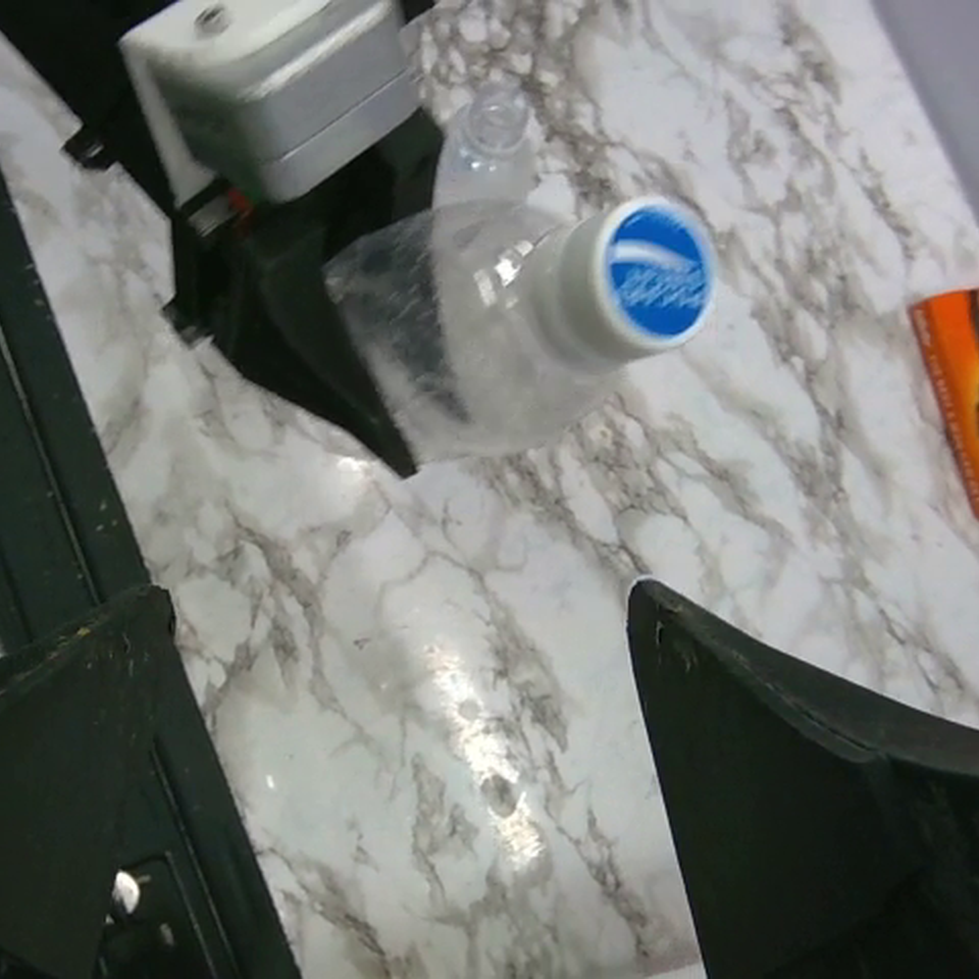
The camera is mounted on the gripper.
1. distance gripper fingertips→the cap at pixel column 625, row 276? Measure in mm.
72
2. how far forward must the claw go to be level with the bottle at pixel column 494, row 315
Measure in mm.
58
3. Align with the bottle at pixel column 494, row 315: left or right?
right
